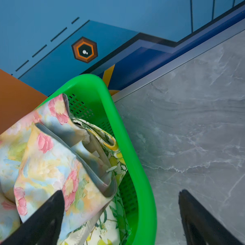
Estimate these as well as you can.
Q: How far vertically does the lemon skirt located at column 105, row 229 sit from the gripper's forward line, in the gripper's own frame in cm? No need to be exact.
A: down 9
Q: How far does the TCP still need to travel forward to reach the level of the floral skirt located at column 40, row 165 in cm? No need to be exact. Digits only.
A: 9
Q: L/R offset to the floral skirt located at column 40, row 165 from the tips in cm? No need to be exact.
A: left 11
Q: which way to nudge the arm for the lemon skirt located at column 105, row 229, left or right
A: left
